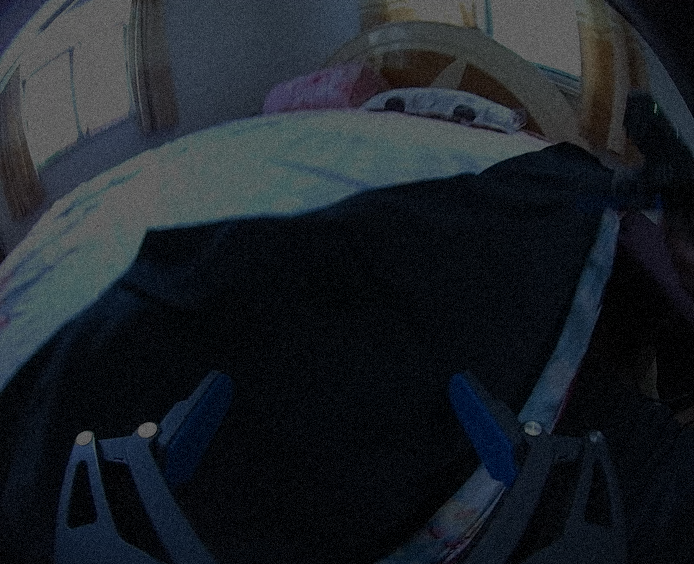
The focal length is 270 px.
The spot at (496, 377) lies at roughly 11.8 cm from the camera.
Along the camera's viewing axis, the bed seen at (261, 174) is 31.6 cm out.
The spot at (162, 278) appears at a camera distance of 13.4 cm.
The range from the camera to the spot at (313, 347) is 12.7 cm.
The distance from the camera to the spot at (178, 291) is 12.9 cm.
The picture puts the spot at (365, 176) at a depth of 27.9 cm.
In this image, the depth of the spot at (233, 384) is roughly 11.1 cm.
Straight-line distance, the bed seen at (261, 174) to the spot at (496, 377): 34.1 cm.
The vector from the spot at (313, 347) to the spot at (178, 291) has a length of 8.2 cm.
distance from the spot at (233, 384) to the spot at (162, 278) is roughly 8.0 cm
